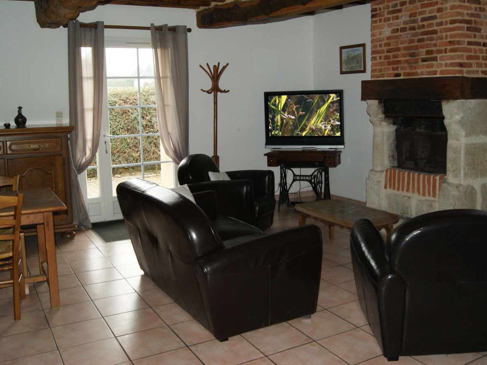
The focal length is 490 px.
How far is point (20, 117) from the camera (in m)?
5.250
